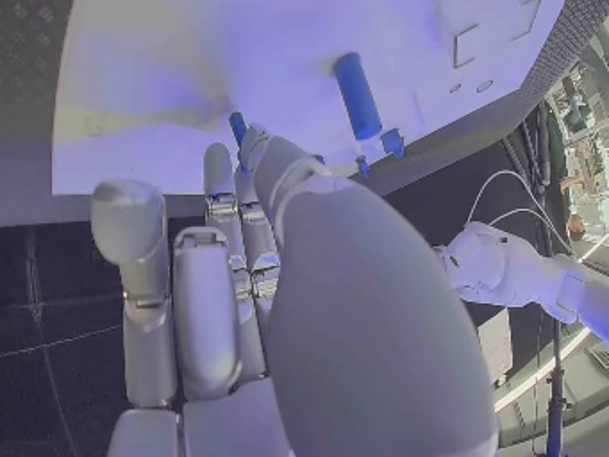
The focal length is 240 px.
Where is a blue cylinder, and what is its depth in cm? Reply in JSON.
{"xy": [359, 100], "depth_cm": 12.0}
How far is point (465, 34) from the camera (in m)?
0.111
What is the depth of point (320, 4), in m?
0.096
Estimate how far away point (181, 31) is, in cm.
8.2
